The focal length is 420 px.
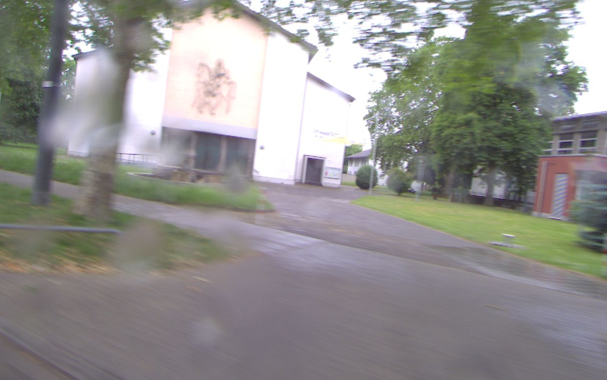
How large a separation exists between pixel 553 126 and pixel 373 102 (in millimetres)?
28207

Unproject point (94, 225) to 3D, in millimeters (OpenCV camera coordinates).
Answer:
(-3303, 535, 6546)

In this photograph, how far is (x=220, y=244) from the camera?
757 cm

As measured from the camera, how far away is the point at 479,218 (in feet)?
68.6

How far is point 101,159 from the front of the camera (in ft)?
21.8

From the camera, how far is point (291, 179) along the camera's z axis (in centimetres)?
3740

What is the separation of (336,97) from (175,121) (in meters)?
18.0

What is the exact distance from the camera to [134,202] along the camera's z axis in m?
12.2

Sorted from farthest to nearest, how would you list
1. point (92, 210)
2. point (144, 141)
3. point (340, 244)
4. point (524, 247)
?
1. point (144, 141)
2. point (524, 247)
3. point (340, 244)
4. point (92, 210)

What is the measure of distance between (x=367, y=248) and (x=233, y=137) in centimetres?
2946

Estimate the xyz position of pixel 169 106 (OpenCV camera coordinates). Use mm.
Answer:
(-11570, -6907, 35728)

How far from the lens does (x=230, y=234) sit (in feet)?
29.3

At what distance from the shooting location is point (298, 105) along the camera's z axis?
37.1 metres

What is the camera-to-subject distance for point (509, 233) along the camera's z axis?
1581cm

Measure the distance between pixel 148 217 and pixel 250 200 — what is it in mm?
6742

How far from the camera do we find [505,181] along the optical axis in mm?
38325

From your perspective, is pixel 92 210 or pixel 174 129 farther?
pixel 174 129

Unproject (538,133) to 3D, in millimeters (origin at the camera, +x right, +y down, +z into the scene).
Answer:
(17314, -4049, 31955)

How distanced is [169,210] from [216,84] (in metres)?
26.9

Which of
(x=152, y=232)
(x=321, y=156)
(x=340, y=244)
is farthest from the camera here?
(x=321, y=156)

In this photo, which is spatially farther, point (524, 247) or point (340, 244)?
point (524, 247)

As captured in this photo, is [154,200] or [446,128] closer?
[154,200]

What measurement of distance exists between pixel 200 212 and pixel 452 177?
47898 mm
